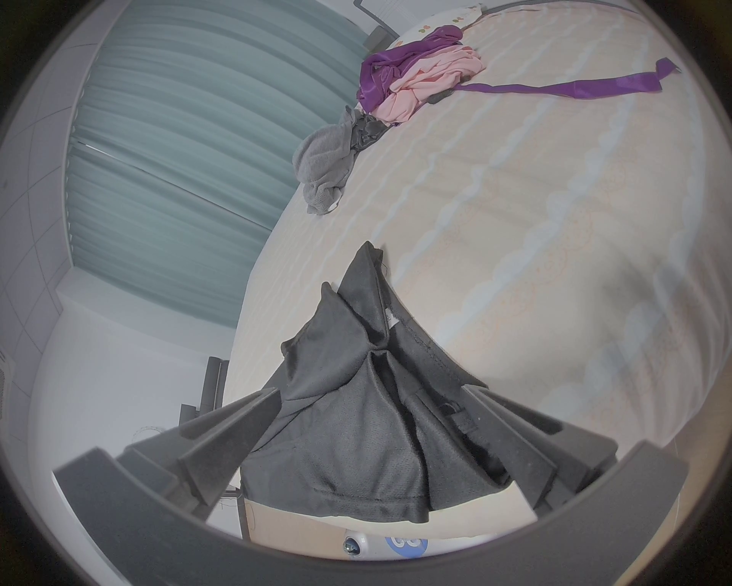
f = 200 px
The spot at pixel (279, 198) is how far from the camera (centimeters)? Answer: approx. 144.6 cm
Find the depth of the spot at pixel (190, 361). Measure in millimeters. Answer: approx. 1922 mm
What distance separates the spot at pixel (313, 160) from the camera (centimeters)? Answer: approx. 38.1 cm
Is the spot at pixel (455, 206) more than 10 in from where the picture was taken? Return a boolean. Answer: false
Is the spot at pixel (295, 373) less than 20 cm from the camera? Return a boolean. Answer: false
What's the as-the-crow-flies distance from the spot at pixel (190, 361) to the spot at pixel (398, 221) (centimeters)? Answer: approx. 298.5 cm
